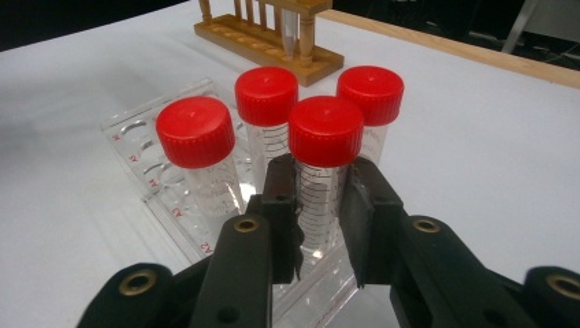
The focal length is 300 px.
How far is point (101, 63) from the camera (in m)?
0.400
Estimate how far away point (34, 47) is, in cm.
44.8
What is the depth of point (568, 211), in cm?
20.7
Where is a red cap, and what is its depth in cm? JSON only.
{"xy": [194, 120], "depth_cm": 8.1}
